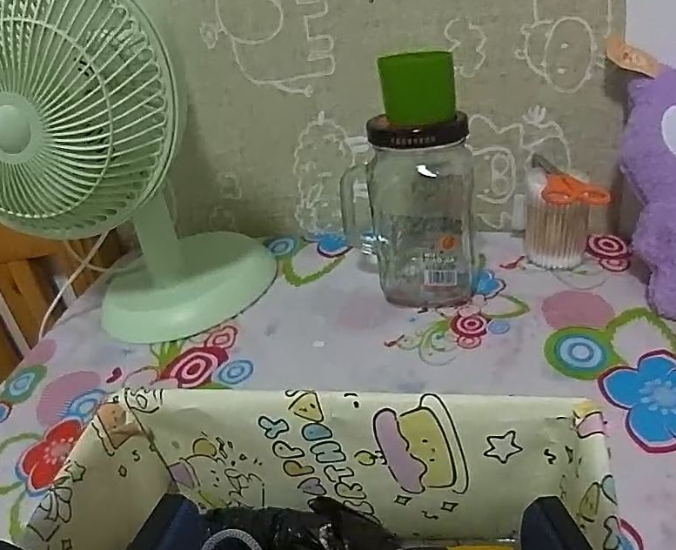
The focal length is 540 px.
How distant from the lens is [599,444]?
0.150 metres

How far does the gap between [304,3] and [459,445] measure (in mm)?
417

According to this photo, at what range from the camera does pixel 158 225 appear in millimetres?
454

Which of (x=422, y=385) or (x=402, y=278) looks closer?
(x=422, y=385)

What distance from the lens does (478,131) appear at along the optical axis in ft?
1.554

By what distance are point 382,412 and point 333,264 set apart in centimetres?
31.5

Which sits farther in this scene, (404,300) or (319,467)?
(404,300)

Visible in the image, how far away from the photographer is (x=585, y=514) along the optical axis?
0.136 meters

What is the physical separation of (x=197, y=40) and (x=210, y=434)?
418mm

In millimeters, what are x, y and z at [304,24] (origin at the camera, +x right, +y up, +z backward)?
(-33, 234, -458)

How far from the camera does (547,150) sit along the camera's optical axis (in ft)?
1.524

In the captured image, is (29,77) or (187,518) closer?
(187,518)

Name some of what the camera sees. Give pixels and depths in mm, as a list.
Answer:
- cartoon-printed fabric storage box (330,457): 197 mm

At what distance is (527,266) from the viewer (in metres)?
0.442

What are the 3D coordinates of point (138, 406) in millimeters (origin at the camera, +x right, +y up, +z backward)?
(-84, -52, -207)

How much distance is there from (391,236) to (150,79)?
198 millimetres

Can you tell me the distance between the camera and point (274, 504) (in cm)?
21.5

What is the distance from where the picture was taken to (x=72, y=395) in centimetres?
38.3
